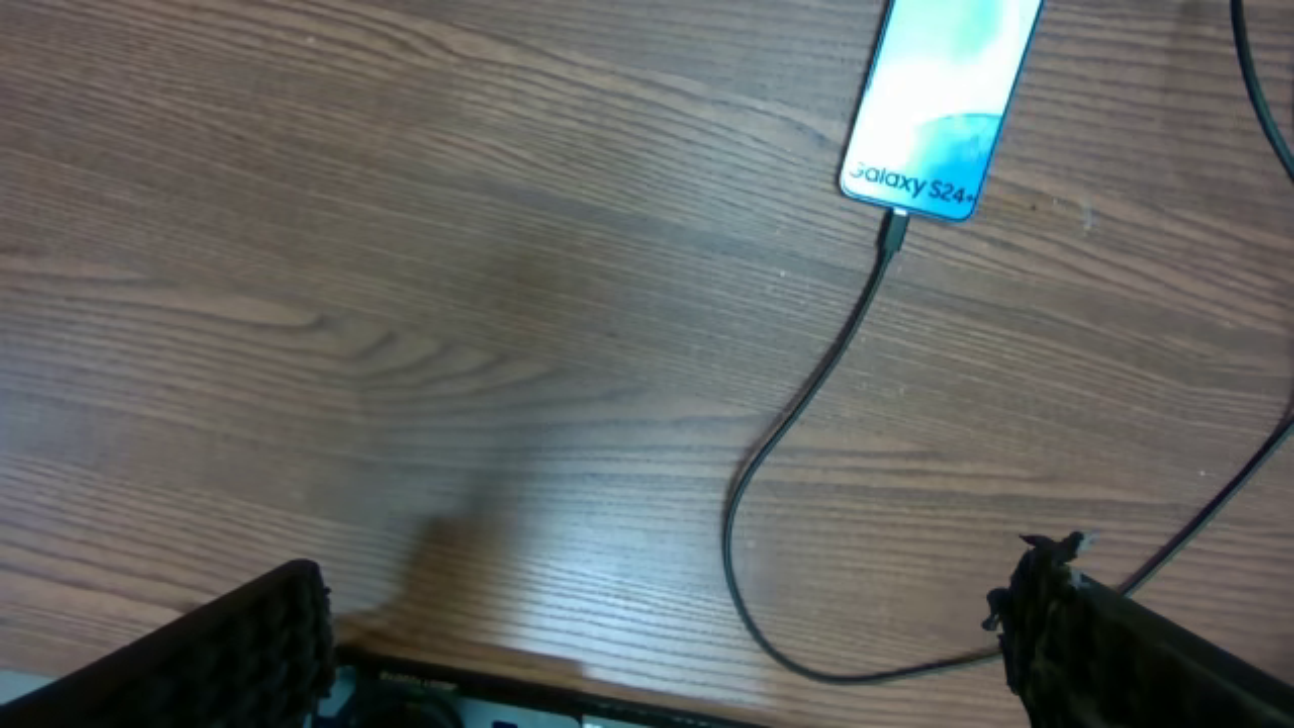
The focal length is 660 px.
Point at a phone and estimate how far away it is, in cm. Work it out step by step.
Position in the image: (955, 41)
Edges: (870, 76), (1004, 115)
Span in pixels = sqrt((1004 - 870)^2 + (115 - 76)^2) = 140 px
Actual span ≈ 7.4 cm
Depth = focal length * actual span / span in pixels = 660 * 7.4 / 140 = 34.9 cm
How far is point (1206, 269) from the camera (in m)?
0.37
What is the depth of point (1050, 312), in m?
0.37
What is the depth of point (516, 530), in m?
0.39
